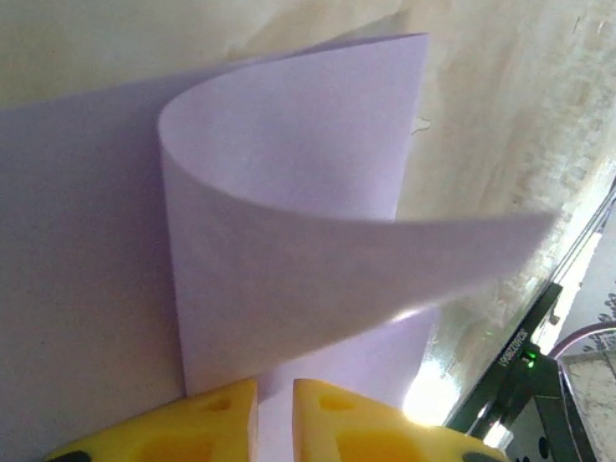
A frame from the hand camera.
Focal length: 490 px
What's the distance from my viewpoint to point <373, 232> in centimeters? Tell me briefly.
9.2 cm, roughly.

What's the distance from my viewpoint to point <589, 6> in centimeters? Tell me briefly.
18.2 cm, roughly.

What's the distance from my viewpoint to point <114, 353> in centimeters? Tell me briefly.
6.5 cm, roughly.

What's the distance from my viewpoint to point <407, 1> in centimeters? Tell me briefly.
8.8 cm, roughly.

